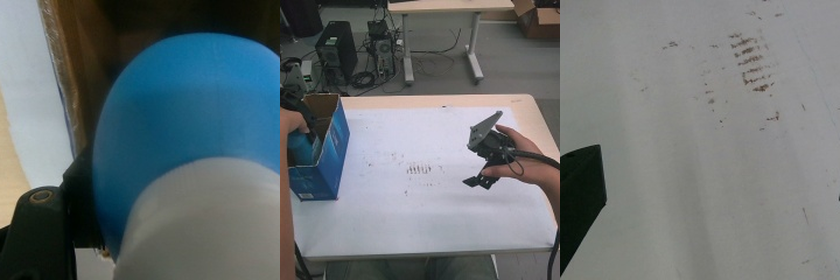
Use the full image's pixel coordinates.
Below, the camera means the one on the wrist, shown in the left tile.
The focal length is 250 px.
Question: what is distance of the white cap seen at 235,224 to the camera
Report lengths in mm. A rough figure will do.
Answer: approximately 52 mm

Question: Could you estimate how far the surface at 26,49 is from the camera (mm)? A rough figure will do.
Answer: approximately 269 mm

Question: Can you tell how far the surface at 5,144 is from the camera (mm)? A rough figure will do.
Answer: approximately 326 mm

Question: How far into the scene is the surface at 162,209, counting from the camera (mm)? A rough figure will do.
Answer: approximately 61 mm

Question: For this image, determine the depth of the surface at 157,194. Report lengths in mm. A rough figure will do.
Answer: approximately 67 mm

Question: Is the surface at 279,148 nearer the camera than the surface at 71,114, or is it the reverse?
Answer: the surface at 279,148

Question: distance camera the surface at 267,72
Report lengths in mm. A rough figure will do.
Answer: approximately 82 mm

